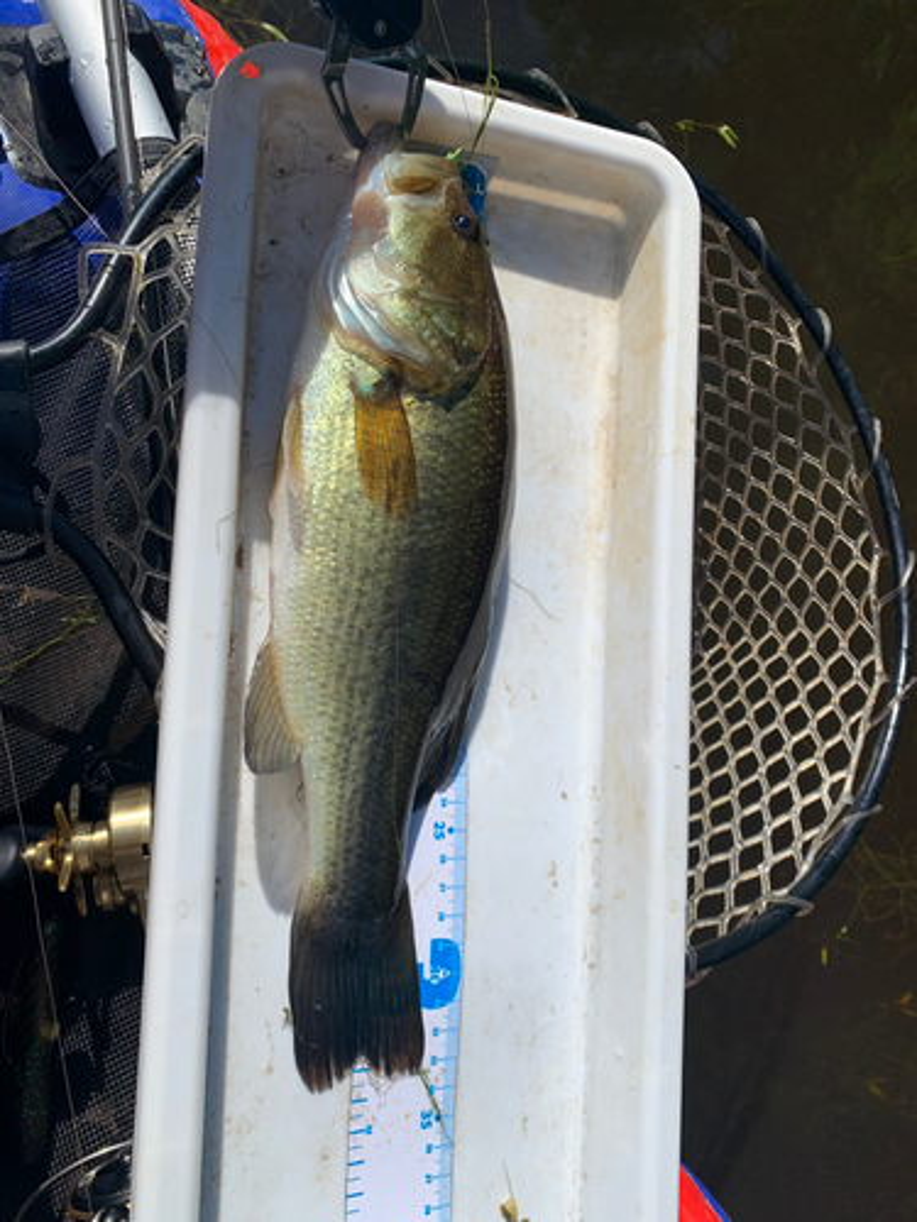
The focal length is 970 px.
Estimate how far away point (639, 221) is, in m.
0.419
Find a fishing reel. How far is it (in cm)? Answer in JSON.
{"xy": [101, 851], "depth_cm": 37.2}
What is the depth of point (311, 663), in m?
0.336
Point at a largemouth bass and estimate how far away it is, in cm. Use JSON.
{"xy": [377, 580], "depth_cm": 33.3}
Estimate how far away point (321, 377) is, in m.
0.327
